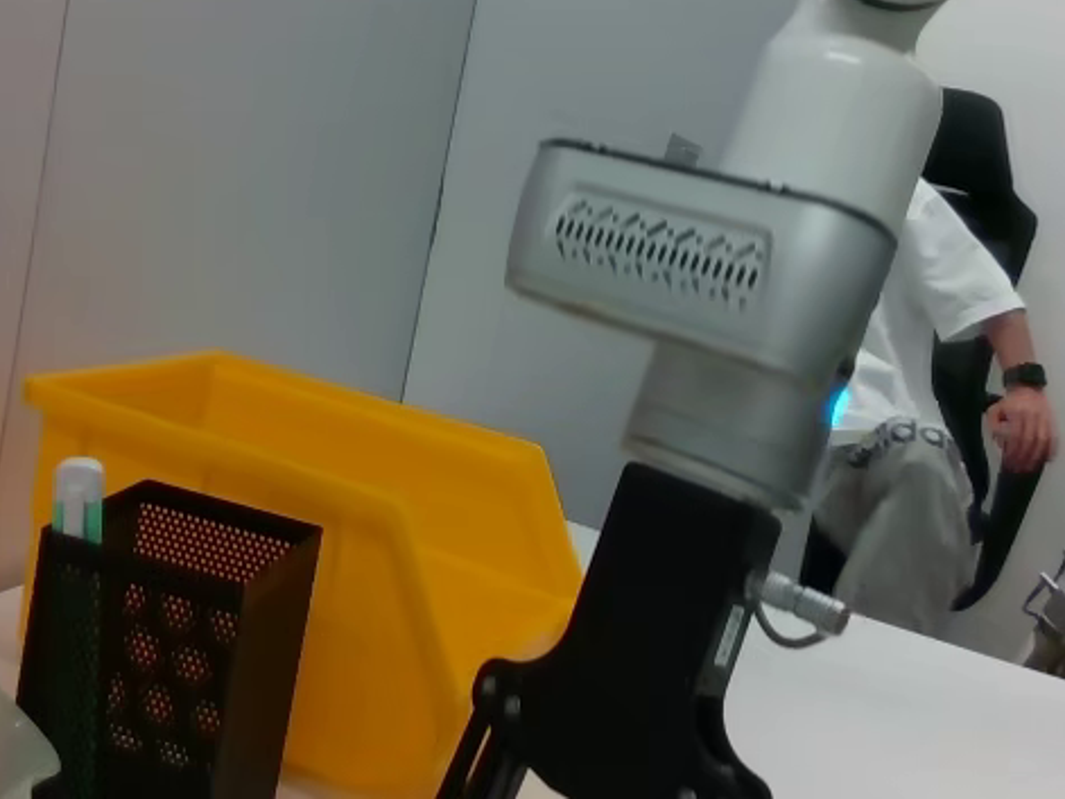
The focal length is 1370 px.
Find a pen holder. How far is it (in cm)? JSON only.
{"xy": [163, 641], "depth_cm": 42.8}
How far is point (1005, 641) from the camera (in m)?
2.45
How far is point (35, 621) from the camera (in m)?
0.44
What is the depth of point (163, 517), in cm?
49.9
